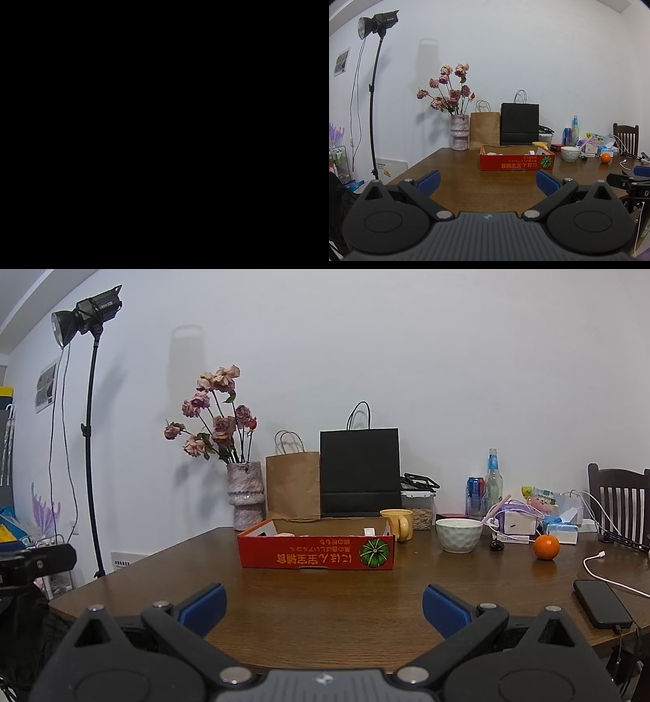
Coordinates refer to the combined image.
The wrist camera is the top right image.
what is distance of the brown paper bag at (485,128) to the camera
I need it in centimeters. 103.5 centimeters.
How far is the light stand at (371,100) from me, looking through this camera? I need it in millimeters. 751 millimeters.
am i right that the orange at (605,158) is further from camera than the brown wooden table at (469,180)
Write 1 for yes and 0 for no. 1
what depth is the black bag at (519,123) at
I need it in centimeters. 98.0 centimeters.
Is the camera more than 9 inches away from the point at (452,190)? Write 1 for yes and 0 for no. 1
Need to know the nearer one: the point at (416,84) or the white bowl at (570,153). The white bowl at (570,153).
